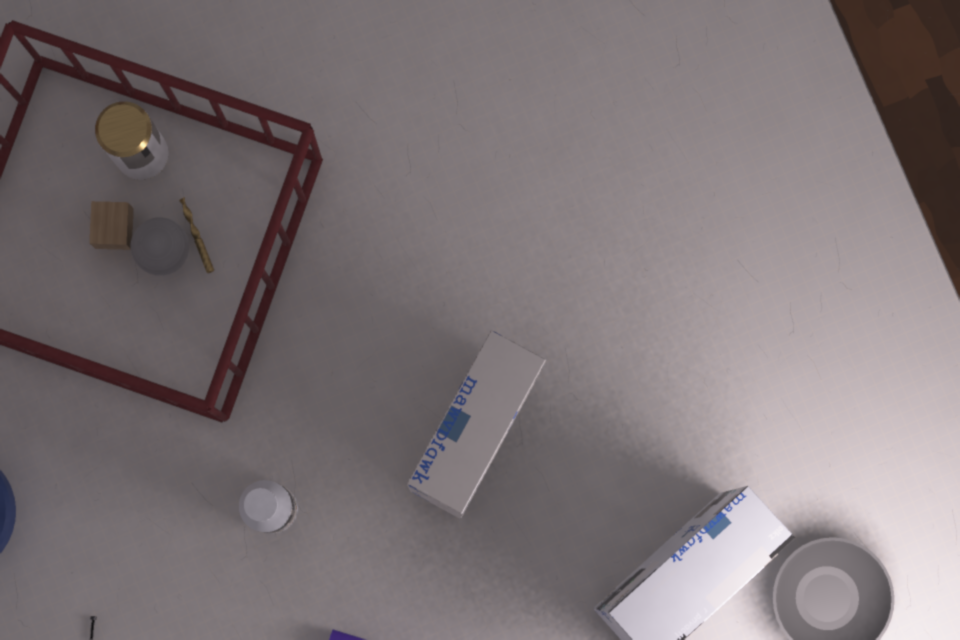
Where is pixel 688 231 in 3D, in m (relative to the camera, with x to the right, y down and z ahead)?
(0.206, -0.088, 2.223)

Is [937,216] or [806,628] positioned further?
[937,216]

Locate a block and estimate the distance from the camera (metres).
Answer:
[111, 225], 2.178 metres

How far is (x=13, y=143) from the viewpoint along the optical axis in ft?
7.268

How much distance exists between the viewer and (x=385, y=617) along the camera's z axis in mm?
2178

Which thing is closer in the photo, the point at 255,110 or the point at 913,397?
the point at 255,110

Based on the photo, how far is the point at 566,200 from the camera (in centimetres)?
222.5

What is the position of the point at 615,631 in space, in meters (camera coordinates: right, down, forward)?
(0.129, 0.297, 2.141)

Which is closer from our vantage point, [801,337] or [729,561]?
[729,561]

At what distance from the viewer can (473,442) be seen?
6.496 ft

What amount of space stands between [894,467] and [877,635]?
169 mm

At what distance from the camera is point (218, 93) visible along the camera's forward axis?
6.795 feet

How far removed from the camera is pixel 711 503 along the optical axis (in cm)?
215.8

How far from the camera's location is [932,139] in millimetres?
3021

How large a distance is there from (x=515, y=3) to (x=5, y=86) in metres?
0.508

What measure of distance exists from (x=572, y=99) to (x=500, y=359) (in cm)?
36.3

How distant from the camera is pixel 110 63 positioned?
2.073m

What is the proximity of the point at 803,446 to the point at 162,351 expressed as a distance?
63.6cm
